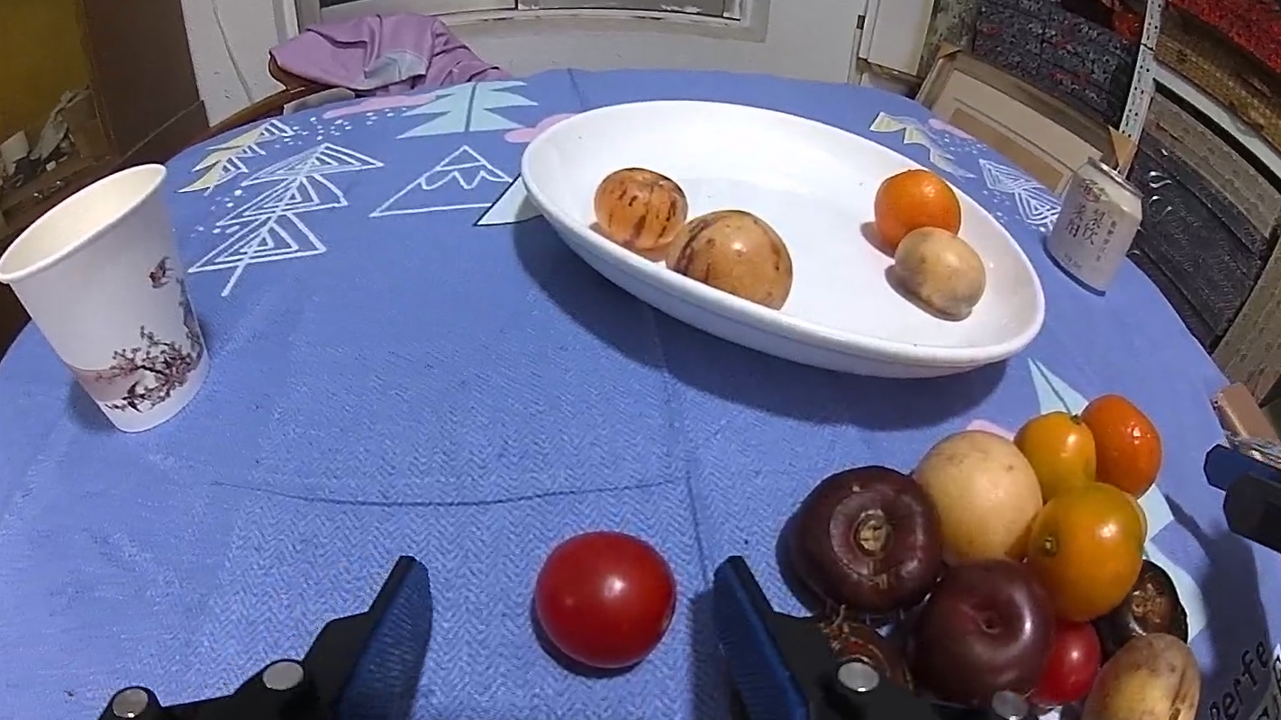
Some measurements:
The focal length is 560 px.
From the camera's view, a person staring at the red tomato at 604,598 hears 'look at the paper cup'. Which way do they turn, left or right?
left
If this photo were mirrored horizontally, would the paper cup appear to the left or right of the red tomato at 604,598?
right
